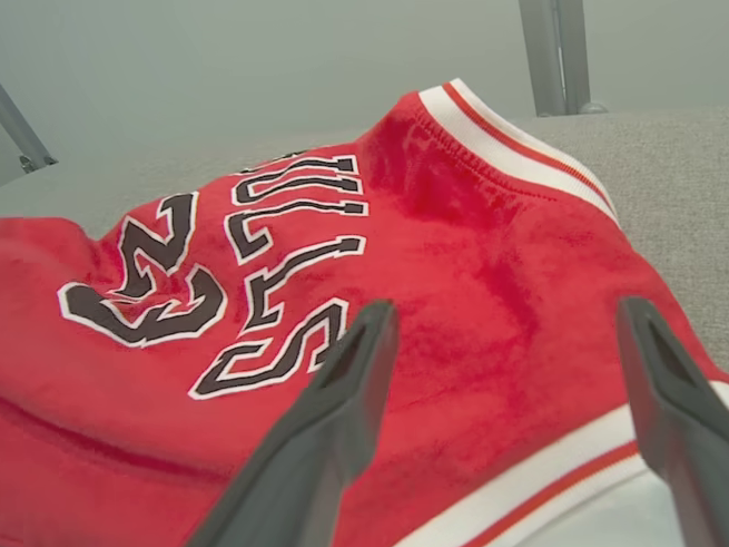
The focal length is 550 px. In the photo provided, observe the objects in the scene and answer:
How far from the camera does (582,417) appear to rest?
13.7 centimetres

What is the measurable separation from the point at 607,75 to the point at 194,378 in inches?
23.92

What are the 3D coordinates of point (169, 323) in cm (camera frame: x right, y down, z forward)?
(-8.0, 2.1, 25.6)

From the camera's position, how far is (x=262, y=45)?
0.810 m

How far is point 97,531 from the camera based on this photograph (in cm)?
20.3

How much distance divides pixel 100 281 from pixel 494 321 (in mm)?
199

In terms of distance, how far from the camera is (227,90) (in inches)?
35.15

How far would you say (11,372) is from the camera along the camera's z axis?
22.6cm

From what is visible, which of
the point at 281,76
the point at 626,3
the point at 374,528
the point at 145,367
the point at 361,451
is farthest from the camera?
the point at 281,76

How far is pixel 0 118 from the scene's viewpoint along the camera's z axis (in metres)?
1.160

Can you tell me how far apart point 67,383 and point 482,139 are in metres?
0.176

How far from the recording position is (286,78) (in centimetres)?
82.9

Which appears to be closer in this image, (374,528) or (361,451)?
(361,451)

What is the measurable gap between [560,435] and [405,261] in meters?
0.090

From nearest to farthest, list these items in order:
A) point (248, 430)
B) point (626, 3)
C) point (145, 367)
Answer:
point (248, 430) < point (145, 367) < point (626, 3)

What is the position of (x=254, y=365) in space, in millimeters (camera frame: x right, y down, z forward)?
(-40, 35, 222)

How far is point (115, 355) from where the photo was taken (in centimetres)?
24.3

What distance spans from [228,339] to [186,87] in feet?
2.574

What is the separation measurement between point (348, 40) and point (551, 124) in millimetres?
447

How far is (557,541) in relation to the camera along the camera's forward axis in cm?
13.9

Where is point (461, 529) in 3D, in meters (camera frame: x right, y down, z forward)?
(0.027, 0.071, 0.150)

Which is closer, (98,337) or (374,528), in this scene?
(374,528)

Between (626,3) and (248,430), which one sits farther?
(626,3)
